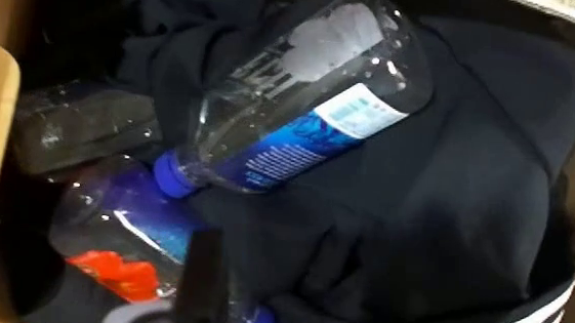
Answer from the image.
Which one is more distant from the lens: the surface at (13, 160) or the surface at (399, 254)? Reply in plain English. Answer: As for the surface at (13, 160) and the surface at (399, 254), the farther away is the surface at (13, 160).
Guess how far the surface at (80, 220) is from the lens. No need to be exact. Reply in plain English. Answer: The camera sees the surface at (80, 220) at a depth of 460 mm.
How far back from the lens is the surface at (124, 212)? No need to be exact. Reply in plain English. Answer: The surface at (124, 212) sits 460 mm from the camera.
